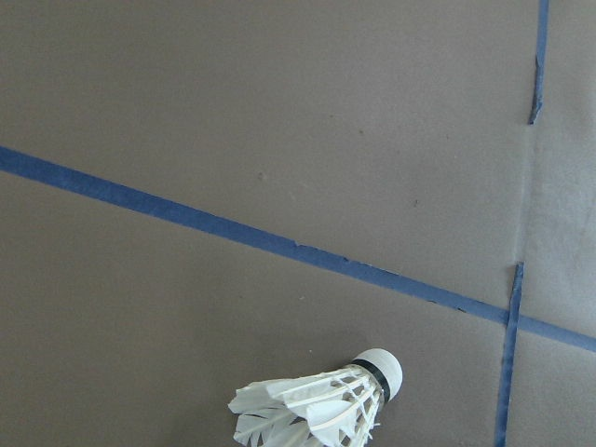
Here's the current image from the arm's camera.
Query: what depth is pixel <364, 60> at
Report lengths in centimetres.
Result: 27.2 cm
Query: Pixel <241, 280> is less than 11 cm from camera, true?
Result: no
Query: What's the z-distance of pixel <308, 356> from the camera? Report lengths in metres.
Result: 0.232 m
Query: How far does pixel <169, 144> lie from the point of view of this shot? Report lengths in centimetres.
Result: 21.6 cm
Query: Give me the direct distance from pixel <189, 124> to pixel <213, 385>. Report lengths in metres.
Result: 0.129 m
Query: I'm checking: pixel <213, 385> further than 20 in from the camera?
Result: no
